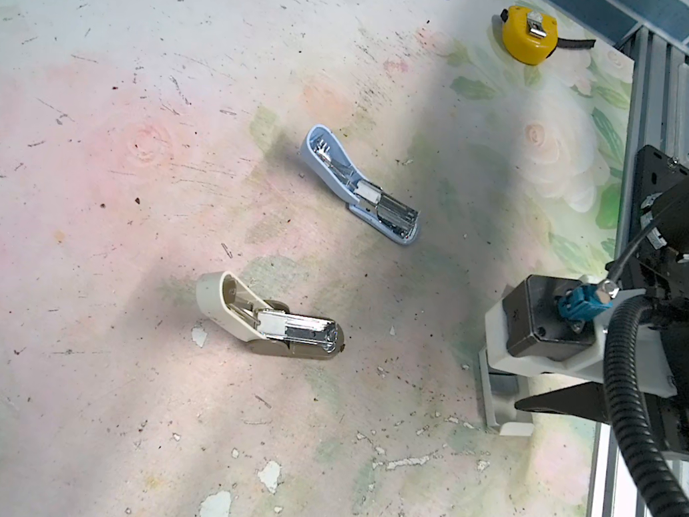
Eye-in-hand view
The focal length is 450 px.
distance from camera to the beige stapler at (x=268, y=326)? Round it. Use a full sentence.
Answer:
The beige stapler at (x=268, y=326) appears at a camera distance of 0.28 m.
distance from camera to the blue stapler at (x=358, y=194)? Round it. Use a full sentence.
Answer:
The blue stapler at (x=358, y=194) appears at a camera distance of 0.35 m.
distance from camera to the point at (x=421, y=59)? Round it. Use a full sentence.
Answer:
The point at (x=421, y=59) appears at a camera distance of 0.47 m.
